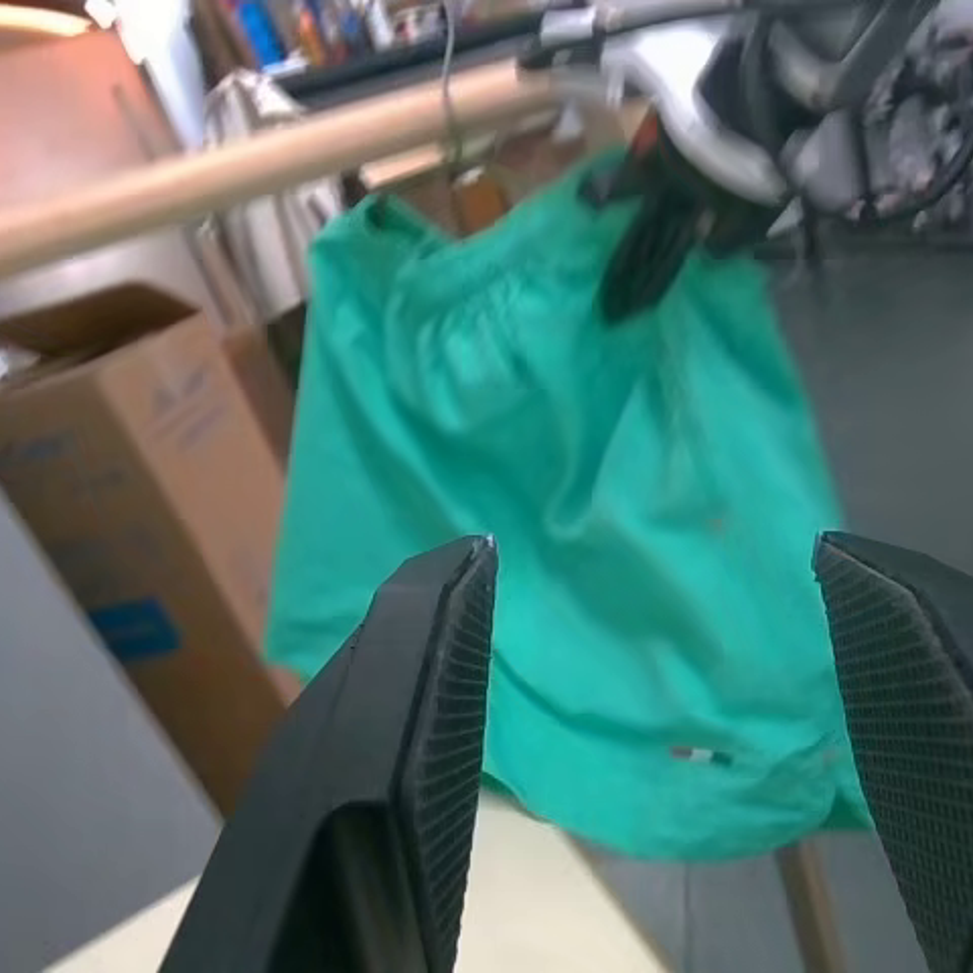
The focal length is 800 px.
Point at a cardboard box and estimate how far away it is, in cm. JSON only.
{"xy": [146, 465], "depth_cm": 88.9}
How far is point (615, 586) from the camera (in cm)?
36.2
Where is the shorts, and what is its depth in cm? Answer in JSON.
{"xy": [572, 550], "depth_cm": 36.6}
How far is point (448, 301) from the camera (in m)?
0.35
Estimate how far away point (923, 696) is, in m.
0.08
